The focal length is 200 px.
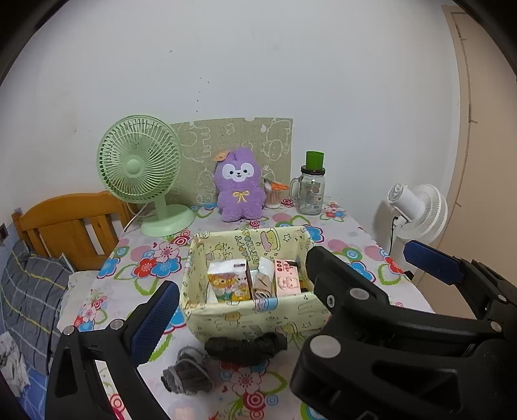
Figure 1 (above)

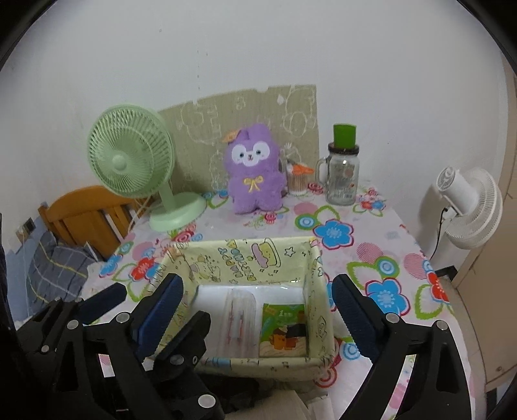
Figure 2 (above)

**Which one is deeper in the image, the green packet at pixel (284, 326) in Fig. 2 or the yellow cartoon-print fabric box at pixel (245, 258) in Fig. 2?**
the yellow cartoon-print fabric box

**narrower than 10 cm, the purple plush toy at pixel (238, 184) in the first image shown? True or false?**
false

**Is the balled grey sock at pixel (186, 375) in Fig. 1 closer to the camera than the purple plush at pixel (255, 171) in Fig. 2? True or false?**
true

